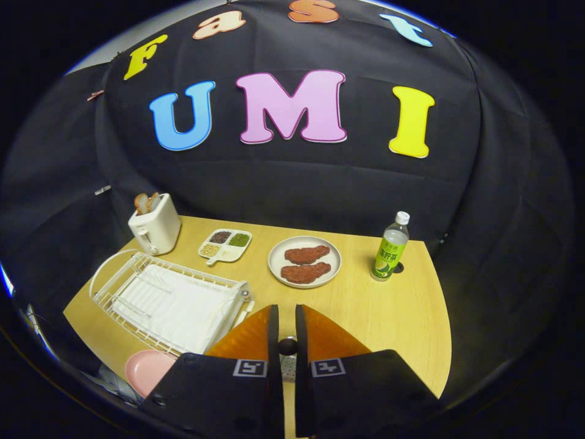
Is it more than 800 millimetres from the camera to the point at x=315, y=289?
No
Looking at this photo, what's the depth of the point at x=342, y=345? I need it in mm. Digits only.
80
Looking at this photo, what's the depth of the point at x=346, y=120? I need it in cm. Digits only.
54.2
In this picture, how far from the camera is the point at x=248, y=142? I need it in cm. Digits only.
63.1
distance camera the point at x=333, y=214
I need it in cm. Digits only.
74.2
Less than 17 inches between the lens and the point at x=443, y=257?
No
